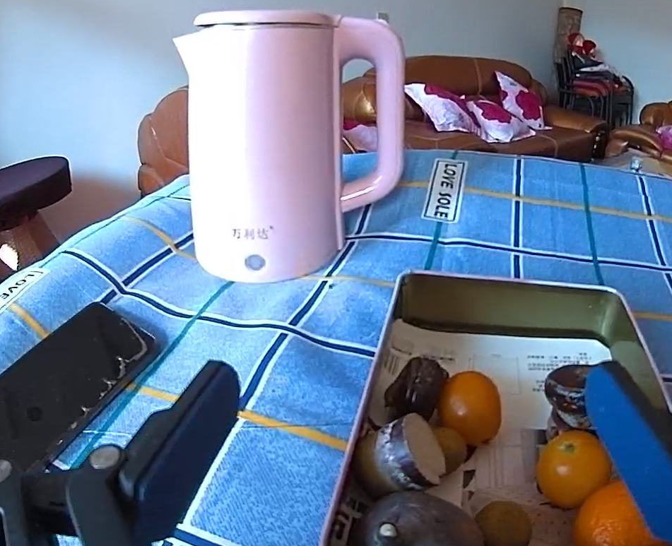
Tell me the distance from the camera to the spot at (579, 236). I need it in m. 0.375 m
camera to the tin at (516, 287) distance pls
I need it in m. 0.261 m
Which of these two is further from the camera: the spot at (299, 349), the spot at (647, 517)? the spot at (299, 349)
